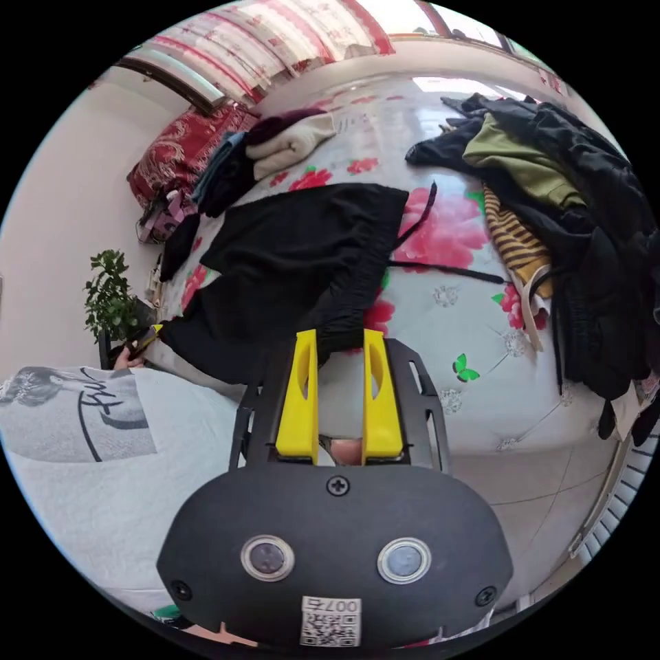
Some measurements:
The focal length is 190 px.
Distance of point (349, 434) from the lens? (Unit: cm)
26
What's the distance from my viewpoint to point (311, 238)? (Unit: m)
0.35
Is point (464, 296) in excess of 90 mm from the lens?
Yes
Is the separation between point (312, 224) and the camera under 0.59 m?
Yes
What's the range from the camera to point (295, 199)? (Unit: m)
0.41
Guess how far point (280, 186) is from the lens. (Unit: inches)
19
